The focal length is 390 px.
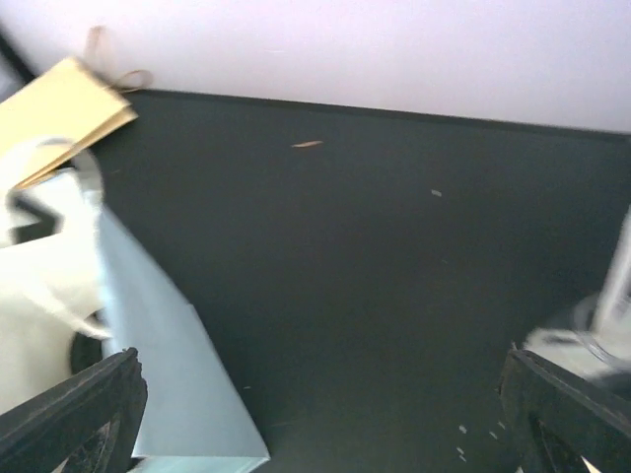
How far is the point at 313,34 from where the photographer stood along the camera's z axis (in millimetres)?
588

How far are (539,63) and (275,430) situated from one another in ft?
1.965

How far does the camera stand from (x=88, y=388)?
74mm

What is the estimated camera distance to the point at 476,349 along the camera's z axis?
441mm

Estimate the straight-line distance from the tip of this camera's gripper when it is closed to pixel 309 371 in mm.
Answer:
371

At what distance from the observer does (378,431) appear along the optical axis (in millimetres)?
408

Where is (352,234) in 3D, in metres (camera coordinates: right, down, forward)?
(0.057, -0.005, 0.536)

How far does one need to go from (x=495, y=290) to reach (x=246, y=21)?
532 millimetres

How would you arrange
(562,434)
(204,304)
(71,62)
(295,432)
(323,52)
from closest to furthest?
(562,434)
(295,432)
(204,304)
(323,52)
(71,62)

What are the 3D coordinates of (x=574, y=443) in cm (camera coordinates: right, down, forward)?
(4.7, 3.7, 6.8)

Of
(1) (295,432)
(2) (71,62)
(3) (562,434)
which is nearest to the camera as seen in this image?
(3) (562,434)

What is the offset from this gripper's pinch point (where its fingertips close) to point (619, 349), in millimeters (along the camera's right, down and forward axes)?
(244, 56, 210)

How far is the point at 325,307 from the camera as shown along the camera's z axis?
48.4 centimetres

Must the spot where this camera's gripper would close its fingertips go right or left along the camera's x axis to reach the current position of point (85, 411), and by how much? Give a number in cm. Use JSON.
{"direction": "left", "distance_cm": 4.5}

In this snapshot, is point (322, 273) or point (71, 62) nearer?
point (322, 273)

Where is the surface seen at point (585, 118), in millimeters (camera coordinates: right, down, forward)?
(430, -187, 599)

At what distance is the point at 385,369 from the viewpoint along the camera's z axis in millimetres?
439

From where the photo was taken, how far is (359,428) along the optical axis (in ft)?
1.347

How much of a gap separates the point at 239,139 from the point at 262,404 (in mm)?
422

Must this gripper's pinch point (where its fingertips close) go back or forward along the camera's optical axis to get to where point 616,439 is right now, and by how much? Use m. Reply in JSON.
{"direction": "back", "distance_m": 0.036}

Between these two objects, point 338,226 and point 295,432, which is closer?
point 295,432

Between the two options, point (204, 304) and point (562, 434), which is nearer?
point (562, 434)

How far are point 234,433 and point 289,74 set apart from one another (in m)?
0.556

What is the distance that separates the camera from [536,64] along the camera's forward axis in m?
0.545

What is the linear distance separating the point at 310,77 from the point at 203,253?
351 mm

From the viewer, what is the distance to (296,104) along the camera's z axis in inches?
26.93

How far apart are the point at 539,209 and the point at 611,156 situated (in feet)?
0.517
